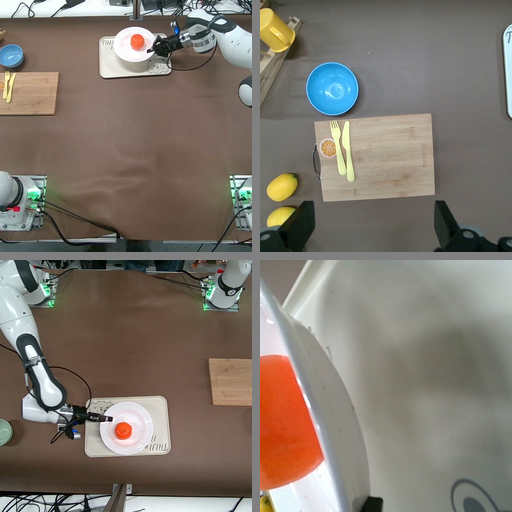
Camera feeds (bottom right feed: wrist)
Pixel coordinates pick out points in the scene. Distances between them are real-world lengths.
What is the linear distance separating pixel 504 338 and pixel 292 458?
110mm

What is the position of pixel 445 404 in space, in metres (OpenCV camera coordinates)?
(0.029, 0.009, 0.158)

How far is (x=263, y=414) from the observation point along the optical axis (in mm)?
151

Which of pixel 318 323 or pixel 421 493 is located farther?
pixel 318 323

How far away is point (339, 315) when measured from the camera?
234mm

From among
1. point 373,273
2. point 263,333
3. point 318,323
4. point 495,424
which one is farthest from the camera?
point 318,323

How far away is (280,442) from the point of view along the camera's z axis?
0.499 feet

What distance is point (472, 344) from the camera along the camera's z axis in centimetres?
13.4

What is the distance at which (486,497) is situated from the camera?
149mm

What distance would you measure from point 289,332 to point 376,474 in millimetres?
167

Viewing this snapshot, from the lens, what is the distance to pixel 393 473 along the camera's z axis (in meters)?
0.222

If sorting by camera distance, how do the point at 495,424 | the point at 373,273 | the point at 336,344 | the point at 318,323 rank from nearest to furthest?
1. the point at 495,424
2. the point at 373,273
3. the point at 336,344
4. the point at 318,323

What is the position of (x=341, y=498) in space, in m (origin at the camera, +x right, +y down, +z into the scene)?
(-0.015, 0.038, 0.108)

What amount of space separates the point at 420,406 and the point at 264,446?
8.1 cm

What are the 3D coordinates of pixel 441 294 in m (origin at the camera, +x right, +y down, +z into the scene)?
(0.024, -0.040, 0.142)

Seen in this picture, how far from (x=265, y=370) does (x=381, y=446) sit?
0.101 meters

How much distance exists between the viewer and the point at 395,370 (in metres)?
0.187

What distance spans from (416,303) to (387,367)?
0.160 feet

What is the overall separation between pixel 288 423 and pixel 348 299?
0.325ft

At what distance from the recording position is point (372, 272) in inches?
7.24

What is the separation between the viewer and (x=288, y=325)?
110mm

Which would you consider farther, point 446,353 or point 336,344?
point 336,344

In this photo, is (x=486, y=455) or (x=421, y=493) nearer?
(x=486, y=455)
